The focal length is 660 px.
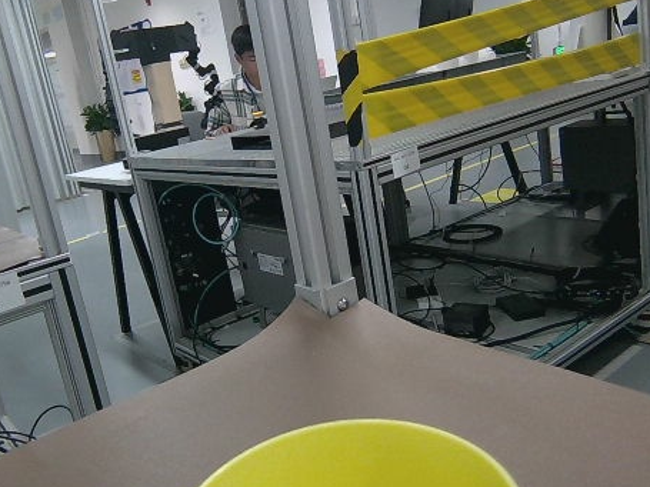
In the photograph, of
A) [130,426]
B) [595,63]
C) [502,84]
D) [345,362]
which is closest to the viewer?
[130,426]

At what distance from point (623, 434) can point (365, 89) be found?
1109mm

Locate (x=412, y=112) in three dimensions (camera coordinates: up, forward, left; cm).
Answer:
(28.4, 144.1, -18.8)

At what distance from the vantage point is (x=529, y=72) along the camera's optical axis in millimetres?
1694

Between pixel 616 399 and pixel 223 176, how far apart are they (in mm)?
1493

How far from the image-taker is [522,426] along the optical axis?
0.328 metres

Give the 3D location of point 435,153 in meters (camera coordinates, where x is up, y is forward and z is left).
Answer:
(0.198, 1.470, -0.241)

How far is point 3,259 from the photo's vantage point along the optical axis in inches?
38.94

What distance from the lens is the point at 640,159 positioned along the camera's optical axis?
206.1cm

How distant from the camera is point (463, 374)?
38.1 centimetres

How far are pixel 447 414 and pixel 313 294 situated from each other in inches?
6.09

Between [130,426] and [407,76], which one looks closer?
[130,426]

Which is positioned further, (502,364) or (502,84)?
(502,84)

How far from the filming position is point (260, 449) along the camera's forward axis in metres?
0.178

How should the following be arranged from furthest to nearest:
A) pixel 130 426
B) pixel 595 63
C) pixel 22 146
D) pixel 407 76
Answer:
1. pixel 595 63
2. pixel 407 76
3. pixel 22 146
4. pixel 130 426

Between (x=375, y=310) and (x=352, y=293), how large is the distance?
0.070 feet

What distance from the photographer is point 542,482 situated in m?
0.288

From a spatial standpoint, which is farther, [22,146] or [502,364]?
[22,146]

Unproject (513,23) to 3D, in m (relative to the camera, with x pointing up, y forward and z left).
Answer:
(0.537, 1.635, -0.459)

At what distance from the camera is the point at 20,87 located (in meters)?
0.910

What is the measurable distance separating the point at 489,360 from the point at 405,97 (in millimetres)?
1104

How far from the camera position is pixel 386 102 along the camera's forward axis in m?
1.389

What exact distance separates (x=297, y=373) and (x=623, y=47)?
190.7 cm
